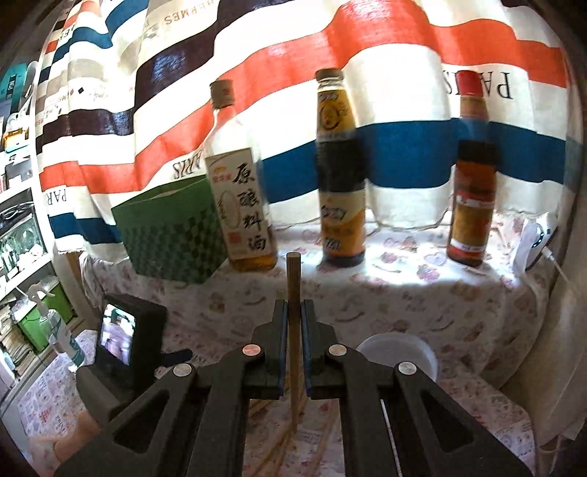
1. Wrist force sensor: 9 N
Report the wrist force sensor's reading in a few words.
9 N
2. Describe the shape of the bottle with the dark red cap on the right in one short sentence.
It is tall and roughly cylindrical, with a narrower top.
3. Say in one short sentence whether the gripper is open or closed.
The gripper is closed, or very nearly so, around a thin wooden stick.
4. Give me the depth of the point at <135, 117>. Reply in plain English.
In camera coordinates, the point at <135, 117> has a depth of 10.0 inches.
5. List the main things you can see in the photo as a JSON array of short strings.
["bottles", "green box", "chopsticks", "white cup", "striped curtain", "floral cloth", "black gripper", "shelves"]
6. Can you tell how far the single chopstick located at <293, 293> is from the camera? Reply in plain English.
In camera coordinates, the single chopstick located at <293, 293> has a depth of 4.7 inches.
